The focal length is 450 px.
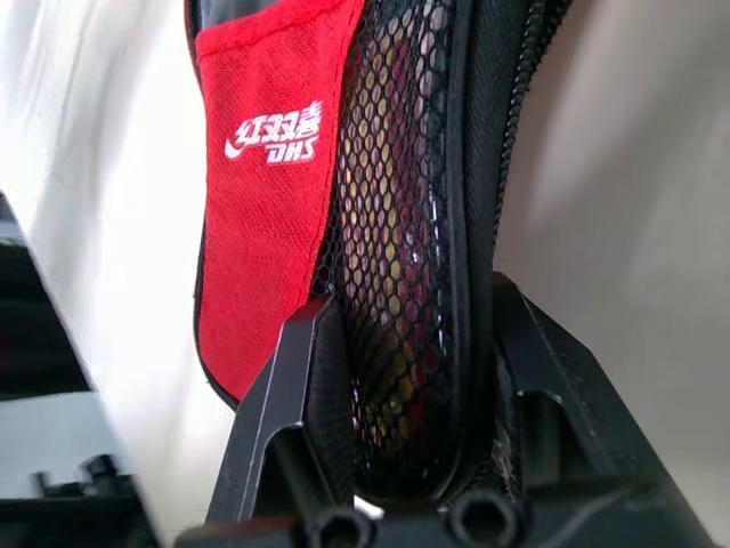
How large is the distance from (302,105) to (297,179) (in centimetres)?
1.9

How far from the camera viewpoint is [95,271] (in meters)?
0.216

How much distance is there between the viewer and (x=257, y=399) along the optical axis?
0.218ft

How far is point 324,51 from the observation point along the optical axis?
10.7cm

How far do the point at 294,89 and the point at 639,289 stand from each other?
0.091 meters

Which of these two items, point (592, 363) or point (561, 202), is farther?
point (561, 202)

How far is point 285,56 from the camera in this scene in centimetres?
11.8

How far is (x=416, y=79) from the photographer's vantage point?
0.073 meters

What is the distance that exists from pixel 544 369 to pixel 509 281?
2.0 cm

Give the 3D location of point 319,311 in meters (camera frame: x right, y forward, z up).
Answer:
(-0.007, 0.083, -0.007)

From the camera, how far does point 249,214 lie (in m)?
0.125

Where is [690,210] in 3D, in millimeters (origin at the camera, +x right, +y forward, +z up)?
(62, 83, 12)

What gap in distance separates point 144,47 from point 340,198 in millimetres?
172

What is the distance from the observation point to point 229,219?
131mm

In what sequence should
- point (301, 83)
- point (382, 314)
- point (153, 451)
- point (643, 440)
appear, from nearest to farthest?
1. point (643, 440)
2. point (382, 314)
3. point (301, 83)
4. point (153, 451)

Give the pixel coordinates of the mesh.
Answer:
(394, 262)

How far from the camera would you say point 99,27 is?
0.788 feet
